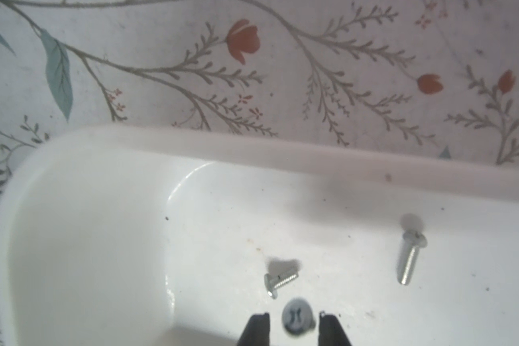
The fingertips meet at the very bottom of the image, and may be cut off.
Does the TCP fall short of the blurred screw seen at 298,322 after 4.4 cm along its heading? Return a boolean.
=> false
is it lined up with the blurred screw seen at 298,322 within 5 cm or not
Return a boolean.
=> true
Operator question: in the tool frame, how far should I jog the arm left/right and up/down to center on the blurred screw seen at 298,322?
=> 0.2 cm right; 3.6 cm down
